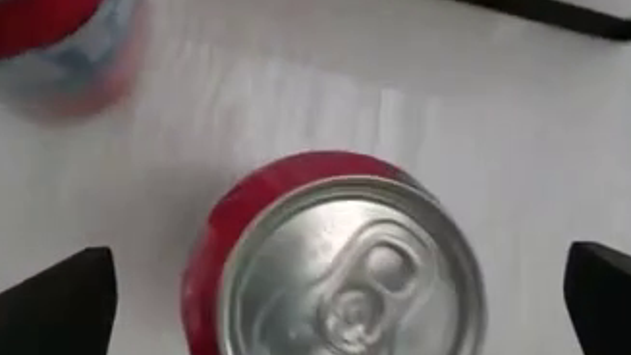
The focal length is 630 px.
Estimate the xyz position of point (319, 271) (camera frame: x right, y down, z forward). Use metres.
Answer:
(0.001, 0.018, 0.119)

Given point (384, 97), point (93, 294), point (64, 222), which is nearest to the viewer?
point (93, 294)

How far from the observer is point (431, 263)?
12.4cm

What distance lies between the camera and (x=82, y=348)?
0.09 meters

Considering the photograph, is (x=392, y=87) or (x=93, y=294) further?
(x=392, y=87)

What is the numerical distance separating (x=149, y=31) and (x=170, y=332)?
11.0 centimetres

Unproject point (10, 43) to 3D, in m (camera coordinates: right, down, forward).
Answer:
(-0.056, -0.024, 0.111)

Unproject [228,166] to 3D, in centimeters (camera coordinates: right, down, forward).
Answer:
(-3.2, -0.4, 23.1)

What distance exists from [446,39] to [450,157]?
0.05m

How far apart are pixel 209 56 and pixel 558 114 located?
14.6 cm

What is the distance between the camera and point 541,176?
26.2 centimetres

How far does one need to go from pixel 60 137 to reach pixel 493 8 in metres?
0.18

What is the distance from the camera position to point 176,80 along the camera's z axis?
229 mm

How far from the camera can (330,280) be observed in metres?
0.12

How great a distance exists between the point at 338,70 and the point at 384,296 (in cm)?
13.8

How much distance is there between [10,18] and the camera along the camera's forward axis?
10.7cm

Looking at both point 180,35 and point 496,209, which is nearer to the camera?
point 180,35

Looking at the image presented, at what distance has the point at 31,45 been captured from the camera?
0.370 feet

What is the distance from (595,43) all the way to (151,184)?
7.63 inches

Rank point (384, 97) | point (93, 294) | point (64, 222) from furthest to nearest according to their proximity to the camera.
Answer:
1. point (384, 97)
2. point (64, 222)
3. point (93, 294)

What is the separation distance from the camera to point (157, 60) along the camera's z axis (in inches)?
8.94

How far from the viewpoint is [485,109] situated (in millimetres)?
258

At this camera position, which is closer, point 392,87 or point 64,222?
point 64,222
